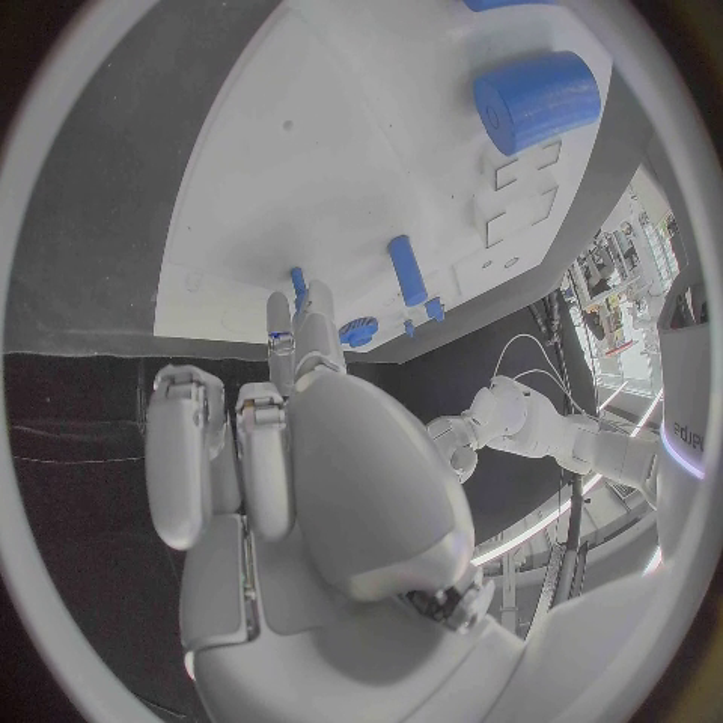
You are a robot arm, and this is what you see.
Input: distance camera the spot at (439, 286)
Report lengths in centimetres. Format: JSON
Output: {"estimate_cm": 23.6}
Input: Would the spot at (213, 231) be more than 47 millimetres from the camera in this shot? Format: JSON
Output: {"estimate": true}
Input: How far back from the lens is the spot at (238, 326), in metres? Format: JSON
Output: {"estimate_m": 0.192}
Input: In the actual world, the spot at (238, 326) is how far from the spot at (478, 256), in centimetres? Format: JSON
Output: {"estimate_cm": 26.6}
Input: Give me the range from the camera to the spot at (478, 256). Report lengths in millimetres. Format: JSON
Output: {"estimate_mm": 189}
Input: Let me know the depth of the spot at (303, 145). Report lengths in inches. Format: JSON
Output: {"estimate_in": 2.7}
